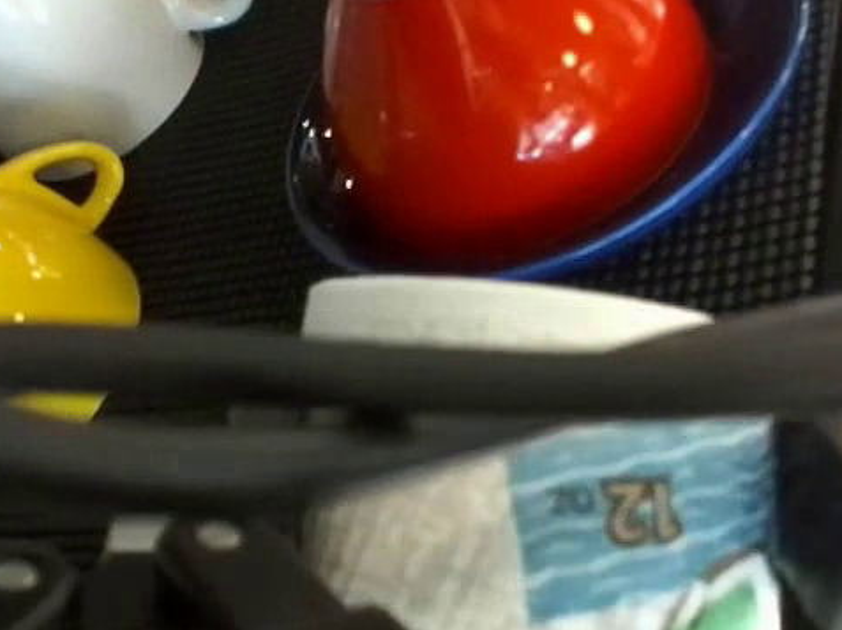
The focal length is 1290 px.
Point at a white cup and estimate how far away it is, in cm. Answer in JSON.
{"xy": [45, 15], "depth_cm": 41.6}
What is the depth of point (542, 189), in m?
0.29
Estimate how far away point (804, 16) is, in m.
0.28
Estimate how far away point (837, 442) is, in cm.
14.5
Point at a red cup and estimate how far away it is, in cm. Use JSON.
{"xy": [514, 53], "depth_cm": 28.1}
